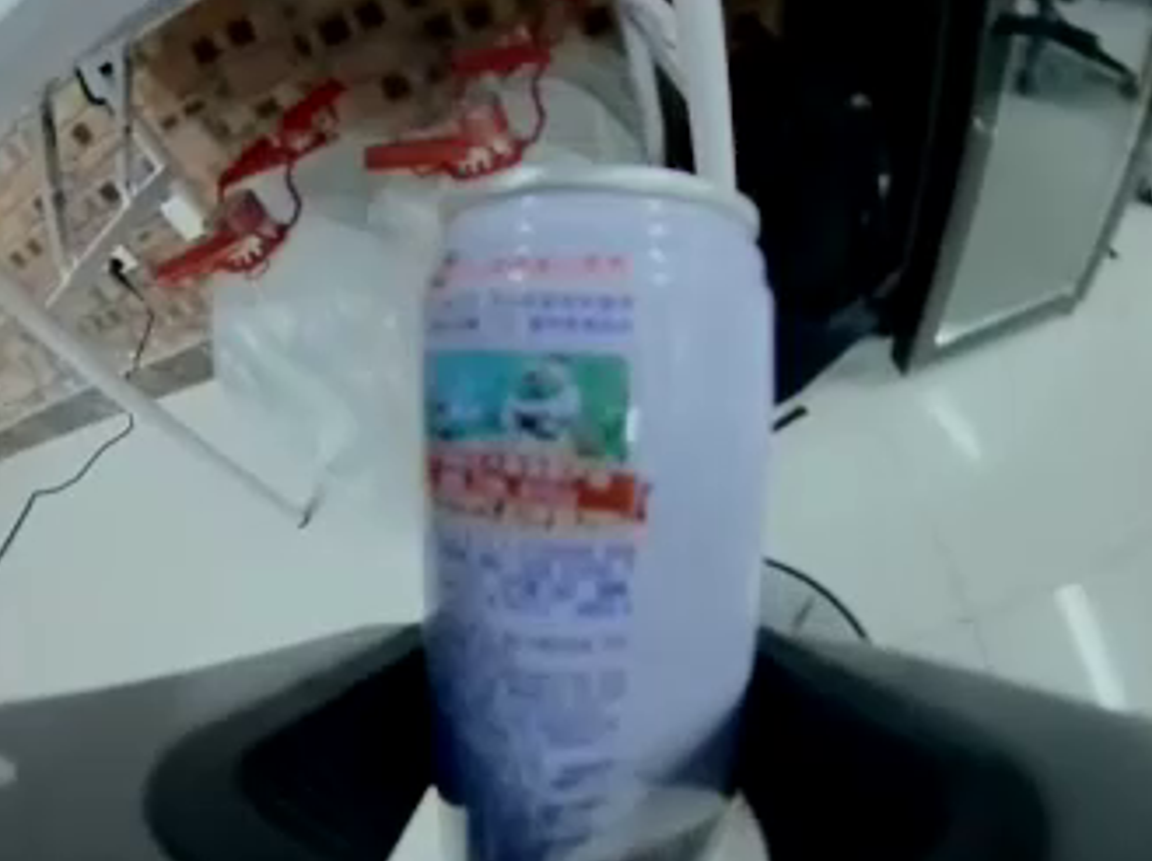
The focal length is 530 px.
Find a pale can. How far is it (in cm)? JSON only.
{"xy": [597, 334], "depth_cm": 5.8}
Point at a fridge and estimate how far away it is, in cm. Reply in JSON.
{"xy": [1024, 96], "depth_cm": 39.4}
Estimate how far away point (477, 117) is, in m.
0.41
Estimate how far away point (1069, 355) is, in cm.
64.4
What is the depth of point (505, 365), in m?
0.06
